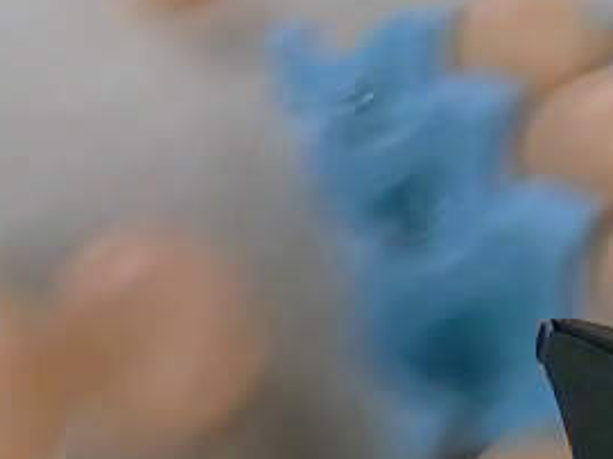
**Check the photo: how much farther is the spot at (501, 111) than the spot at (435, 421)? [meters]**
0.063 meters

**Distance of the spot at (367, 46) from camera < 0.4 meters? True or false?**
true

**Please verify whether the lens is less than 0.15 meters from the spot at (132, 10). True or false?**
false

